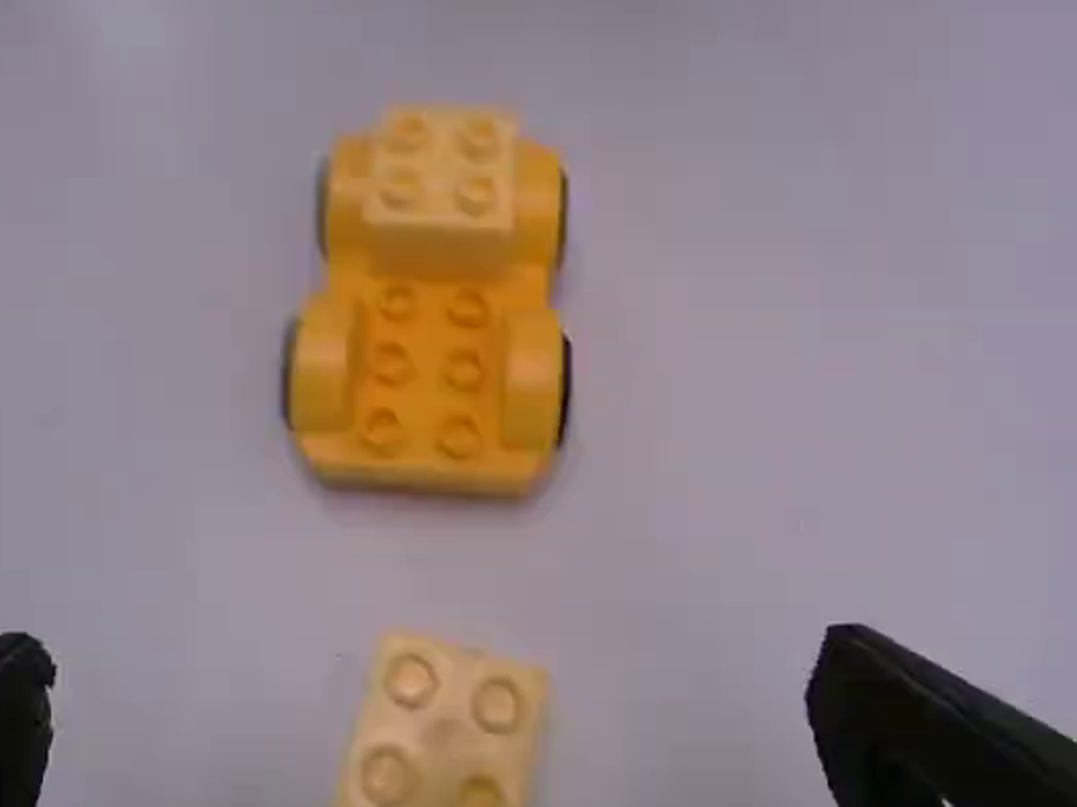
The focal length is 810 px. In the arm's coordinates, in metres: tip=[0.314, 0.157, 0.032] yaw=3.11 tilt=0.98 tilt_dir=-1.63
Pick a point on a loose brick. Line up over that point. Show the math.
Loose brick: at (438, 752)
Where the gripper would land: (426, 733)
Offset right in the image ≈ 0.002 m
Offset up in the image ≈ -0.003 m
Image right, in the arm's axes = (cos(yaw), sin(yaw)) = (cos(3.11), sin(3.11)) = (-1.000, 0.032)
Image up, in the arm's axes = (-sin(yaw), cos(yaw)) = (-0.032, -1.000)
Move = offset right × image right + offset up × image up = 0.002 × (-1.000, 0.032) + (-0.003) × (-0.032, -1.000) = (-0.002, 0.003) m
Goal = tip + move = (0.314, 0.157) + (-0.002, 0.003) = (0.312, 0.160) m
Length of the move = √((-0.002)² + 0.003²) = 0.004 m
Lined up before moving (within 0.02 m)? 0.004 < 0.02, so yes
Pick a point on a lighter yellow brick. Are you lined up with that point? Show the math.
Lighter yellow brick: at (442, 191)
Where the gripper would land: (426, 733)
Offset right in the image ≈ 0.004 m
Offset up in the image ≈ 0.109 m
Image right, in the arm's axes = (cos(yaw), sin(yaw)) = (cos(3.11), sin(3.11)) = (-1.000, 0.032)
Image up, in the arm's axes = (-sin(yaw), cos(yaw)) = (-0.032, -1.000)
Move = offset right × image right + offset up × image up = 0.004 × (-1.000, 0.032) + 0.109 × (-0.032, -1.000) = (-0.007, -0.109) m
Goal = tip + move = (0.314, 0.157) + (-0.007, -0.109) = (0.307, 0.048) m
Length of the move = √((-0.007)² + (-0.109)²) = 0.109 m
Lined up (within 0.02 m)? 0.109 ≥ 0.02, so no
